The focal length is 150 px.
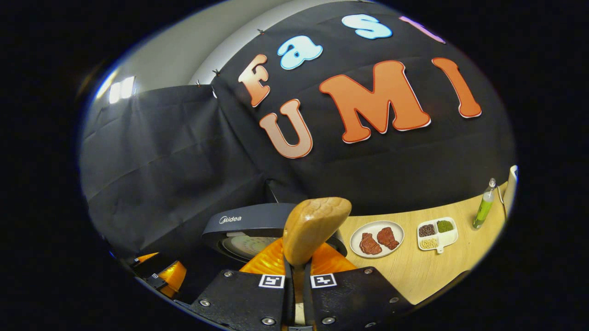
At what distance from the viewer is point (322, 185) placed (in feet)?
2.502

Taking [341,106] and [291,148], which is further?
[291,148]

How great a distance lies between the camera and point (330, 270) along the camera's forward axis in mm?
76

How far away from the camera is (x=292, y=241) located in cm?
8.1

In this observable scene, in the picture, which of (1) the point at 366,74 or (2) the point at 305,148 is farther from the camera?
(2) the point at 305,148

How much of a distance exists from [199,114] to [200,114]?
0.011 m

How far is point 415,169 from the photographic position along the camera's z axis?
44.3cm

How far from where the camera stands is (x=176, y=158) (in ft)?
1.979

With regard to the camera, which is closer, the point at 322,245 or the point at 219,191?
the point at 322,245

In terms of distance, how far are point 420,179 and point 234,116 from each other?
1139mm

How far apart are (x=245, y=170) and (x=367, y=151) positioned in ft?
2.486

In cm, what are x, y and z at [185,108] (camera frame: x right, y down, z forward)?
(-71.8, -44.7, 67.7)

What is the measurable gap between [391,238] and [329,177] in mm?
436

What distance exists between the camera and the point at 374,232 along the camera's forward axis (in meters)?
0.469

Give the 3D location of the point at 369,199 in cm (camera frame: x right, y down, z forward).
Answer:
(35.2, 16.3, 62.3)

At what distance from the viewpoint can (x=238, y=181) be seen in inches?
34.91

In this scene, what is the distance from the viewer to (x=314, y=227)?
7.6 cm
